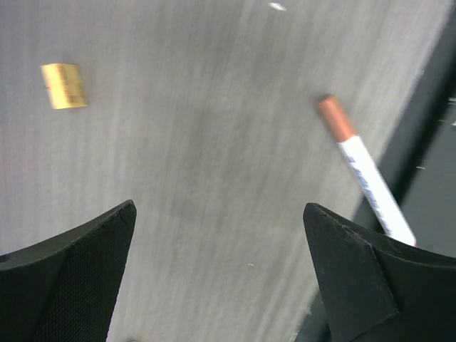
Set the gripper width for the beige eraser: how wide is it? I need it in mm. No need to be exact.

25

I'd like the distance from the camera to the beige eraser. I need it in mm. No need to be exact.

205

